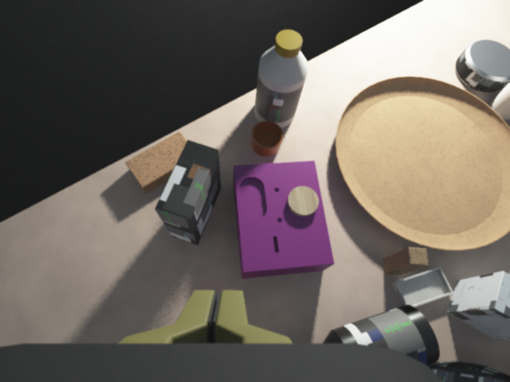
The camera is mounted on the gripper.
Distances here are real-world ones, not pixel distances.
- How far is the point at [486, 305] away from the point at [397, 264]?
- 9.2 cm.
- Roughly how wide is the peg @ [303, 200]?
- 3.6 cm.
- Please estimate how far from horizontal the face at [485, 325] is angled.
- 90°.
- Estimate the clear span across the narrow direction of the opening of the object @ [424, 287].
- 3.0 cm.
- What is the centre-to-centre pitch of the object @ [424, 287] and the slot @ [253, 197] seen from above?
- 23.2 cm.
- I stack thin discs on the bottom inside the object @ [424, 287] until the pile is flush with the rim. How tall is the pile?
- 0.8 cm.
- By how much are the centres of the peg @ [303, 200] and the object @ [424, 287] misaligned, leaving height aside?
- 17.9 cm.
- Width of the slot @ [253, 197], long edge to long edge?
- 3.0 cm.
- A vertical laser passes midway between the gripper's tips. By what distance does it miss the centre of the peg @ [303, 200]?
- 16.0 cm.
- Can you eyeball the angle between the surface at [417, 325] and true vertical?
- 68°.
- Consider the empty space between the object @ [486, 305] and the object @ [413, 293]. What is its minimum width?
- 0.4 cm.
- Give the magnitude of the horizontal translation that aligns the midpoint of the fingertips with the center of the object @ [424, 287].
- 24.3 cm.
